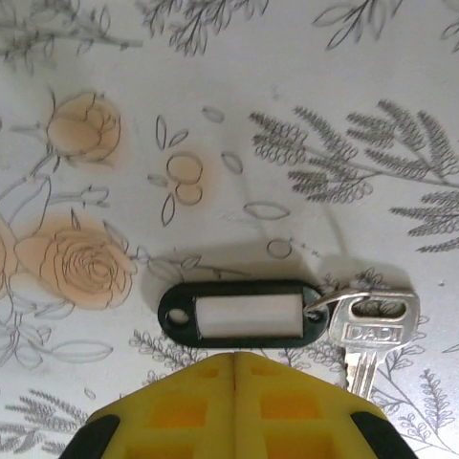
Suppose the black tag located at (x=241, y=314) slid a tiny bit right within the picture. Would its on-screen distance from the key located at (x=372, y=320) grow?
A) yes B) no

B)

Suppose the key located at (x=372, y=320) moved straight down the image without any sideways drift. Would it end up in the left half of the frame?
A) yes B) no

B)

